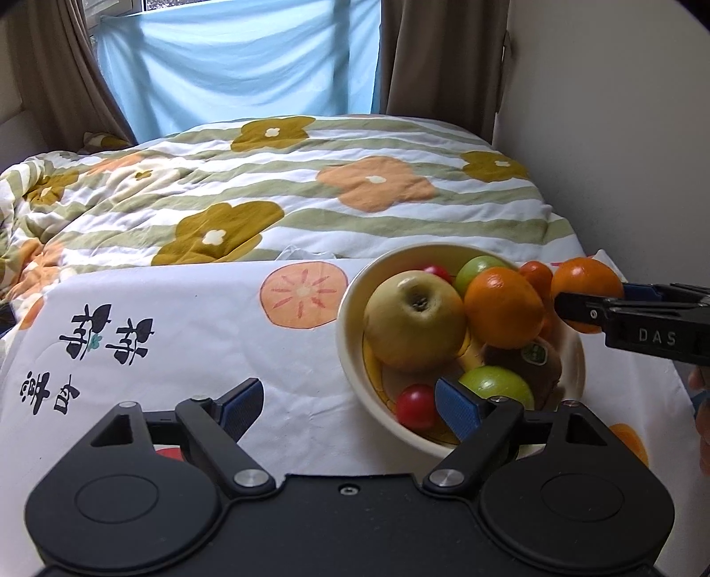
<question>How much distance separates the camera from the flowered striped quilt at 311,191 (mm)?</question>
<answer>732mm</answer>
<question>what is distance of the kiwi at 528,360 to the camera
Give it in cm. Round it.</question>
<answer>20cm</answer>
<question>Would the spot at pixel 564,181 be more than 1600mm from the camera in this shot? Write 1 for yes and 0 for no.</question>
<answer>0</answer>
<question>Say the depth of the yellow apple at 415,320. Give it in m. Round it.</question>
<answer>0.20m</answer>
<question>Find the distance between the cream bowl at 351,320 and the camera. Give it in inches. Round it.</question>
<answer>9in</answer>
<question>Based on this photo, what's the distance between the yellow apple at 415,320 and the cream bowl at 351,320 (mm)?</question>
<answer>54mm</answer>
